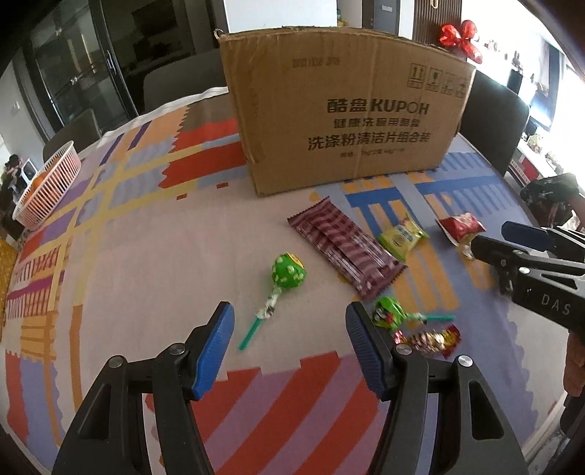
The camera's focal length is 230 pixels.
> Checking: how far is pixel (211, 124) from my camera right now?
32.8 cm
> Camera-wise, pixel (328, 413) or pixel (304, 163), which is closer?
pixel (328, 413)
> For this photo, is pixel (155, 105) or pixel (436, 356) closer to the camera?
pixel (436, 356)
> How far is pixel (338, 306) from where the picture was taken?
15.7 cm
